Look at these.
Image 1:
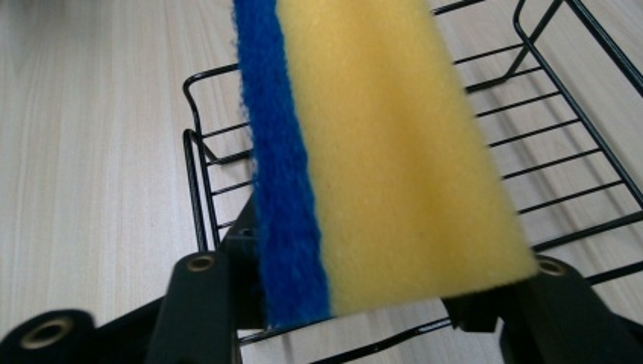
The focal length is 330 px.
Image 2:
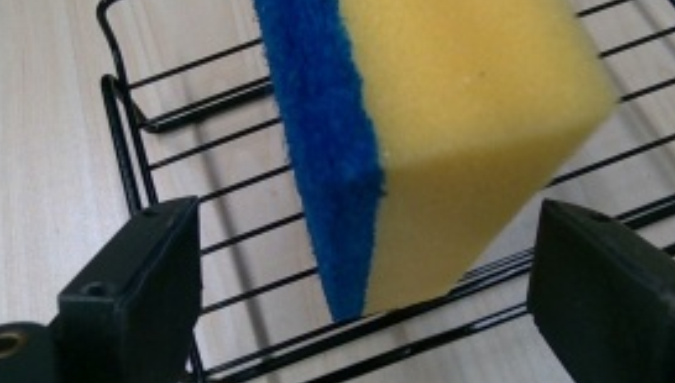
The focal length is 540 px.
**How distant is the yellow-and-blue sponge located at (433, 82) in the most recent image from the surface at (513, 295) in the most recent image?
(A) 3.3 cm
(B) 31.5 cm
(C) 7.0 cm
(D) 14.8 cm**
D

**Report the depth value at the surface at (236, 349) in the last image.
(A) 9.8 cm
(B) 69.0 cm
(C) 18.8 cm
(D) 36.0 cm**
C

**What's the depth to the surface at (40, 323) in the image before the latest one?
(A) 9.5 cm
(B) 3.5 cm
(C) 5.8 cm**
C

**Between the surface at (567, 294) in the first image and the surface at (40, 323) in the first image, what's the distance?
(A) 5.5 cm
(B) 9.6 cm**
B

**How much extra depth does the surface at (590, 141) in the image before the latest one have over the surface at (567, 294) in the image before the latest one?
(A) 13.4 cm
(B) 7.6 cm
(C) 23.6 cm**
A

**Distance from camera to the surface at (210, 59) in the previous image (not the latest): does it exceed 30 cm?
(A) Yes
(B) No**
B

